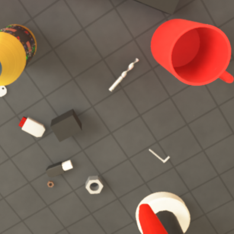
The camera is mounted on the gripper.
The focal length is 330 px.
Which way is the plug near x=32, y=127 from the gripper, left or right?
left
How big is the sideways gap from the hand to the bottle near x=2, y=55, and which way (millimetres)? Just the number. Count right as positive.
-59
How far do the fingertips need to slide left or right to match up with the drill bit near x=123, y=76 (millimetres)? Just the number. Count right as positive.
97
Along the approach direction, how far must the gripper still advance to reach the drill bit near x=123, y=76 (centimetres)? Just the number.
38.5
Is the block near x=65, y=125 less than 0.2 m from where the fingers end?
Nope
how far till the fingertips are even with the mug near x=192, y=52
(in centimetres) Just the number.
38.5
